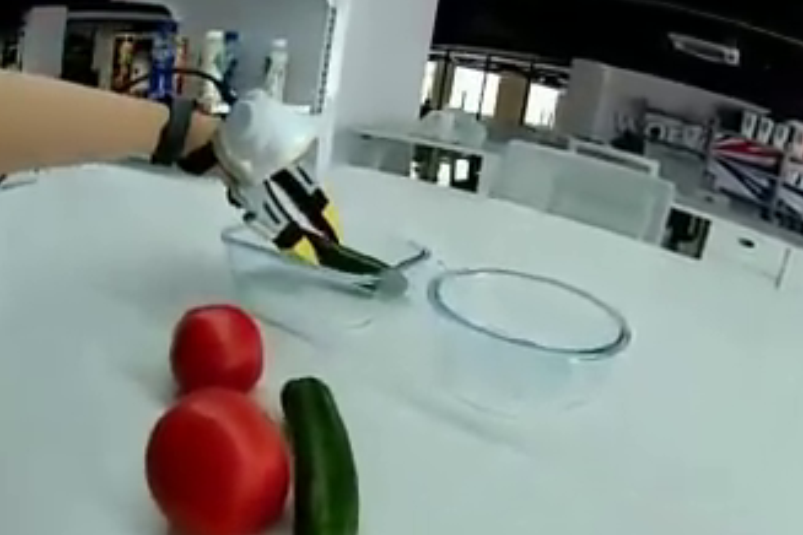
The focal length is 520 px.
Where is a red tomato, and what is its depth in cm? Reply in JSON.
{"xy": [217, 460], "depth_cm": 22.0}
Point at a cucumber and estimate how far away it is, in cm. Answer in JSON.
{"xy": [325, 509], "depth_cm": 23.9}
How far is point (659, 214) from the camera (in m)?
1.09
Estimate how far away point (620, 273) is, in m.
0.80
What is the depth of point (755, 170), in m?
5.99
